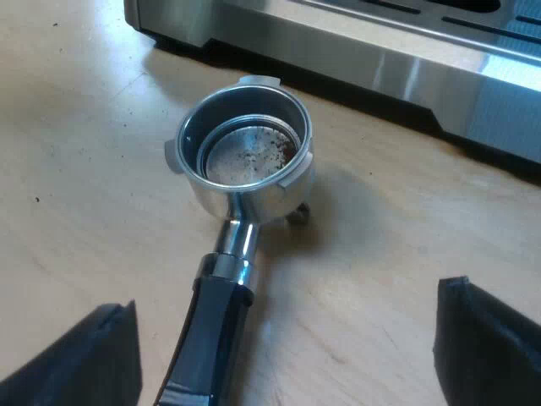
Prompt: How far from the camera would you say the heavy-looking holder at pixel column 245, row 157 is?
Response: 24.1 centimetres

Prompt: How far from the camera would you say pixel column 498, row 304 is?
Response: 9.1 centimetres

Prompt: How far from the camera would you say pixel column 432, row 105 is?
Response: 27.4 centimetres

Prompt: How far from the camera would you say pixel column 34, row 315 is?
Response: 25.3 centimetres

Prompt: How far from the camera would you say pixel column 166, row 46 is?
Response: 38.7 centimetres

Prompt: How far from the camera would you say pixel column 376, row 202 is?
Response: 27.5 centimetres

